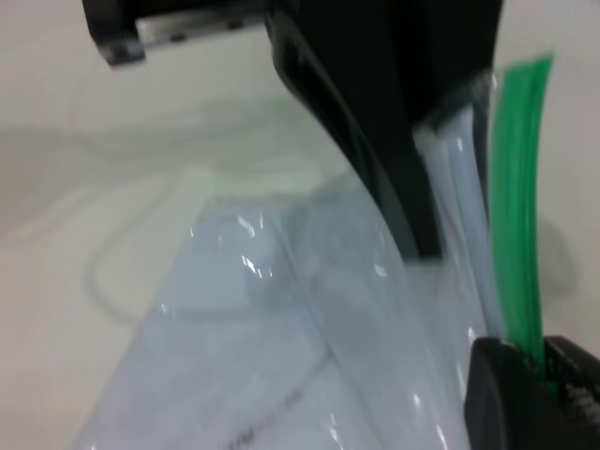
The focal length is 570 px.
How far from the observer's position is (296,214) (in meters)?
0.301

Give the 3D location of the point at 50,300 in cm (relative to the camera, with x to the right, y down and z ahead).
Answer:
(-12.6, 3.6, 29.5)

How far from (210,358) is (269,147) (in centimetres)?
13.3

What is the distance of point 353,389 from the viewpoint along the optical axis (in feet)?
0.787

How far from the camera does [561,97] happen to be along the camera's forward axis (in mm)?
319

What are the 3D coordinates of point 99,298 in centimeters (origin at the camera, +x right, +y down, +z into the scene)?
(-9.9, 3.5, 29.0)

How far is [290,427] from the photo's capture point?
0.766ft

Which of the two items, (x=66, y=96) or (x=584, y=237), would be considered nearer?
(x=584, y=237)

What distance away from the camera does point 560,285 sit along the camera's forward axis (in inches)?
9.79

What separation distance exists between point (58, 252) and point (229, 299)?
10.6 cm

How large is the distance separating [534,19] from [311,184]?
0.617ft

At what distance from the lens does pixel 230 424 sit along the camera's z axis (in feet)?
0.785

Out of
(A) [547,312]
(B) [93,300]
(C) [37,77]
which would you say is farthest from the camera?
(C) [37,77]

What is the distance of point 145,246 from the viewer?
12.05 inches

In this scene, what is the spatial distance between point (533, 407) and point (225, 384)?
173 mm

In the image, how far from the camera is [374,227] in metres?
0.287

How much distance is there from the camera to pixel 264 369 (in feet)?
0.826

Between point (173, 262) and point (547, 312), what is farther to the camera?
point (173, 262)

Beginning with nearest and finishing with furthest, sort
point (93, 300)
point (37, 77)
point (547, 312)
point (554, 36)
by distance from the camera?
point (547, 312) → point (93, 300) → point (554, 36) → point (37, 77)

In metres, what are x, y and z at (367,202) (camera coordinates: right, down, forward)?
(0.038, -0.014, 0.298)

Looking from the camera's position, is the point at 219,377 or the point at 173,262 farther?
the point at 173,262

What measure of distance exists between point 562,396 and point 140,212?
0.857 ft

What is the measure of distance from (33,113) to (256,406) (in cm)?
27.7
